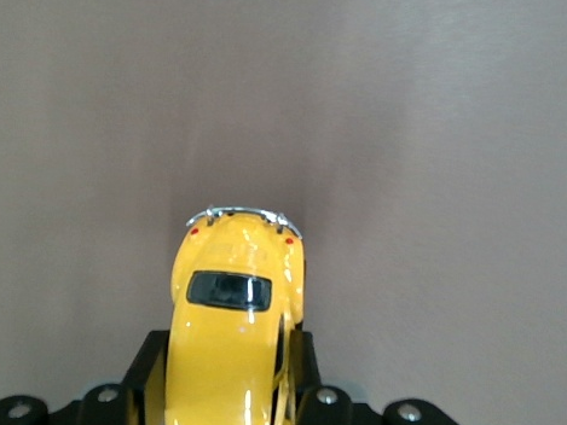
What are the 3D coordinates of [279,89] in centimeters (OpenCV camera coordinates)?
(-0.1, -4.8, 18.0)

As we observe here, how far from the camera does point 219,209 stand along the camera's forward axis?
172 millimetres

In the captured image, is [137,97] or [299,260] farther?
[137,97]

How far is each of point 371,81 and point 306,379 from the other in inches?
4.34

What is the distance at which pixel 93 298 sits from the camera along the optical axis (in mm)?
200

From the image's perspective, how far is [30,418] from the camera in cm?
10.6

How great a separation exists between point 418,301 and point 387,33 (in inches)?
4.12

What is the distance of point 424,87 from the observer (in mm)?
176

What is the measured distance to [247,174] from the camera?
0.186 metres

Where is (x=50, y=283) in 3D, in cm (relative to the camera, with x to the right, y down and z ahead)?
(-10.2, 3.1, 20.0)

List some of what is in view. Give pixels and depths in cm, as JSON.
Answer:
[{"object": "yellow beetle car", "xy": [231, 345], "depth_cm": 14.4}]

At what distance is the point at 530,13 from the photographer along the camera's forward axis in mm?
170

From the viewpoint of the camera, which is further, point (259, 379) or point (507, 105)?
point (507, 105)

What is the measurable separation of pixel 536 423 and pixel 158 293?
16.1 centimetres

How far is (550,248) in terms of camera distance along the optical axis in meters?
0.182

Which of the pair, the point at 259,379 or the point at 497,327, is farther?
the point at 497,327

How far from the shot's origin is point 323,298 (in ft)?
0.630

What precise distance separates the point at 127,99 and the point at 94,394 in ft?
0.379
